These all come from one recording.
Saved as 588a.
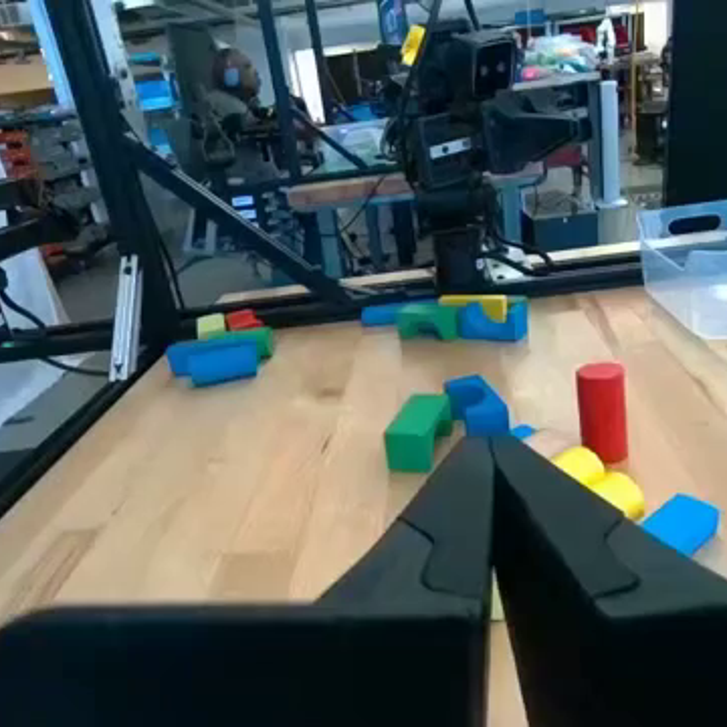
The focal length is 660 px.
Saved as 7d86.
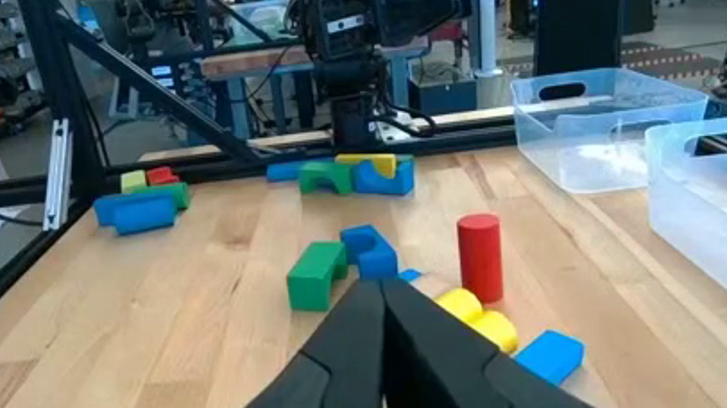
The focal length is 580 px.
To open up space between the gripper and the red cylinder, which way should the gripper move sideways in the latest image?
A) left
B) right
A

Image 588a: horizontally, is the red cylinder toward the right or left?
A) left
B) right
B

